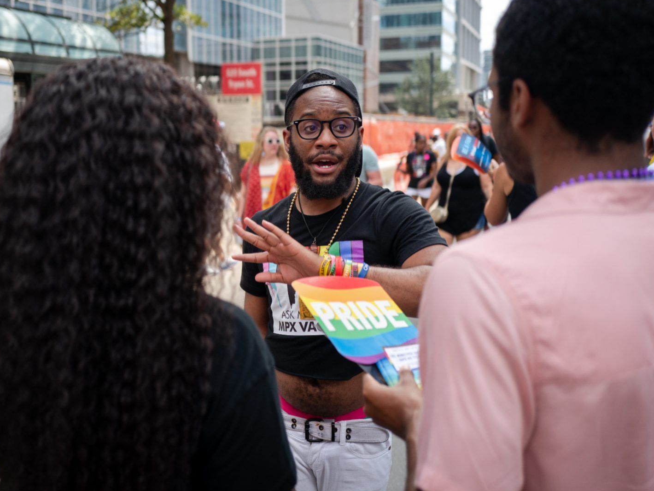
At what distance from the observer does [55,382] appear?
1.09 metres

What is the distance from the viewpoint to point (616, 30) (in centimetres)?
106

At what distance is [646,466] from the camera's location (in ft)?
3.70

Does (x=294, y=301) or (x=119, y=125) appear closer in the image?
(x=119, y=125)

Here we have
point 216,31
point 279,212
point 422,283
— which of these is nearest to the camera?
point 422,283

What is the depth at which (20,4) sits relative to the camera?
30.8 meters

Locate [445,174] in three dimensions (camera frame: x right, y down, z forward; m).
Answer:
(1.36, -0.81, 7.61)

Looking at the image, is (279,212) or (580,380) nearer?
(580,380)

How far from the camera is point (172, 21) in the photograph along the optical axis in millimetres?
18345

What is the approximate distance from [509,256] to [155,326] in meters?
0.59

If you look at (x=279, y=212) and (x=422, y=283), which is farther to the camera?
(x=279, y=212)

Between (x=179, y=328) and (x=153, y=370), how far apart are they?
81mm

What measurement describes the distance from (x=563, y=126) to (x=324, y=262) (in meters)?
1.06

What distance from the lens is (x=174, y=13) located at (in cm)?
1886

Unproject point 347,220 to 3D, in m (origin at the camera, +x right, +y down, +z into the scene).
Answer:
(0.08, -0.09, 2.47)

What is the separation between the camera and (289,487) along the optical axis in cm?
128

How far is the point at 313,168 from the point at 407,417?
1399mm

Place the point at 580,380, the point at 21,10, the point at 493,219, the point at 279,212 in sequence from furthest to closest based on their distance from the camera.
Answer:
the point at 21,10 → the point at 493,219 → the point at 279,212 → the point at 580,380

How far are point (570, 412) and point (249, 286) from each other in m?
1.70

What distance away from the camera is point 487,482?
3.25 ft

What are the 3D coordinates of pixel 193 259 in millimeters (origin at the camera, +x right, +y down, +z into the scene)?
(-242, 25, 1202)

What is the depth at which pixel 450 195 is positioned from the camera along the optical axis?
24.8 ft

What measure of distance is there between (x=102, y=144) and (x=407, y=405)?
74cm
